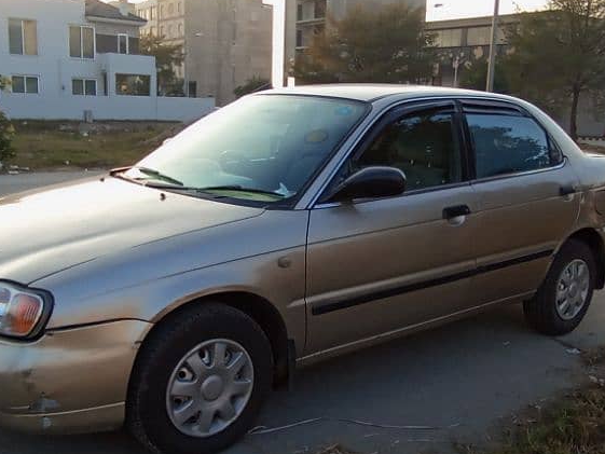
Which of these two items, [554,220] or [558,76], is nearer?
[554,220]

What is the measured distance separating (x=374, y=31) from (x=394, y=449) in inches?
1905

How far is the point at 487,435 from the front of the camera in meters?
3.58

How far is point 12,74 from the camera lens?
39.5 meters

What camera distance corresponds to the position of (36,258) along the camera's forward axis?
294 cm

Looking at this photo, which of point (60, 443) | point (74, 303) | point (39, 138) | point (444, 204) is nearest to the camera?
point (74, 303)

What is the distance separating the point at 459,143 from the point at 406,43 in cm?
4751

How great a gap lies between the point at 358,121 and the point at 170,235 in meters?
1.29

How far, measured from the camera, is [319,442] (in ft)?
11.3

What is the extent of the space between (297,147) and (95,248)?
4.23 feet

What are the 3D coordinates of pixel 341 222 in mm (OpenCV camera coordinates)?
(189, -20, 3554)

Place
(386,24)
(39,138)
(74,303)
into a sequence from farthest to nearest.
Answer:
(386,24)
(39,138)
(74,303)

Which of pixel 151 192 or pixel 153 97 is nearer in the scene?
pixel 151 192

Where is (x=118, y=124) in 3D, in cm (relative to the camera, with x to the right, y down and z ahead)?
(-979, -543, 3910)

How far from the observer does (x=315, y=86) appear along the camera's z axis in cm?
470

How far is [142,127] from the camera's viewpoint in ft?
124

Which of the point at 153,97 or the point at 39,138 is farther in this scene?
the point at 153,97

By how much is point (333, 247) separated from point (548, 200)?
1904mm

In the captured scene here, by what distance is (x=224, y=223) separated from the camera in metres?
3.25

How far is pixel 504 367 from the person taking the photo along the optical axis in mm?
4562

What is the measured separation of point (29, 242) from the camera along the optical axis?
3110 millimetres

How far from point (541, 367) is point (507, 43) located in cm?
4182

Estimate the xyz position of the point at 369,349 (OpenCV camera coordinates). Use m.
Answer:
(0.43, 0.80, 4.70)
